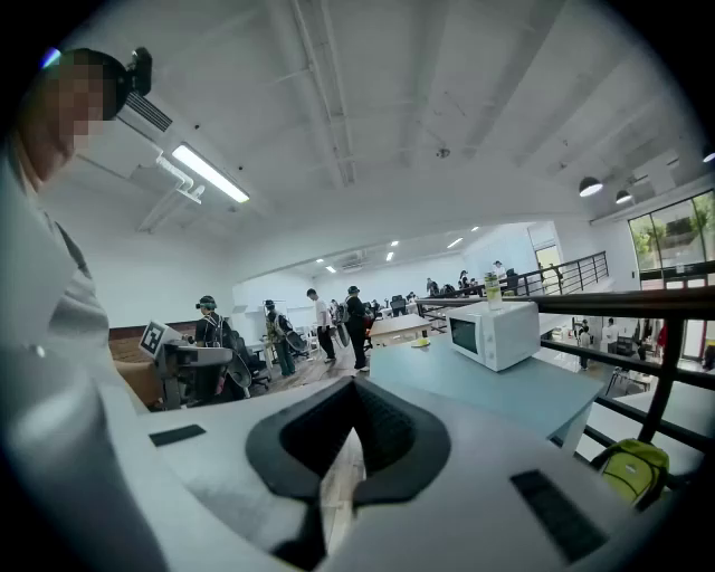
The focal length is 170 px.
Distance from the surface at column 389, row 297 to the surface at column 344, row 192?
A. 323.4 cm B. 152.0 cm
A
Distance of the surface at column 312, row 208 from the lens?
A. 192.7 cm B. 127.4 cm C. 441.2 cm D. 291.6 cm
D
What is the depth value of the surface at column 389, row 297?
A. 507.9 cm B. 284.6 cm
A
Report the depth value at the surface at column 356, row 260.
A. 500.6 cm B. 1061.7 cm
A
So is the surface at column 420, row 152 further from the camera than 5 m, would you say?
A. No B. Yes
A
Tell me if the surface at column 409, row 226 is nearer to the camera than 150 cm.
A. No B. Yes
A
